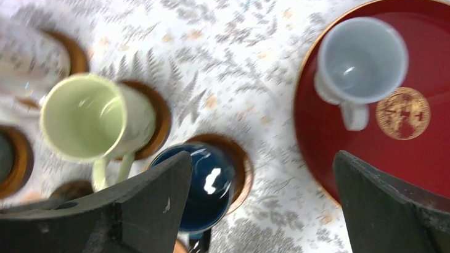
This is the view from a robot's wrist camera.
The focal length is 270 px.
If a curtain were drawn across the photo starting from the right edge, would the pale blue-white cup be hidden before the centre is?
yes
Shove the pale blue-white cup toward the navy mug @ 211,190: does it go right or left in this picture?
left
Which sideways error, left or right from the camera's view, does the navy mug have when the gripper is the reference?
left
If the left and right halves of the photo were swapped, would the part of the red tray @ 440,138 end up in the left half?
yes
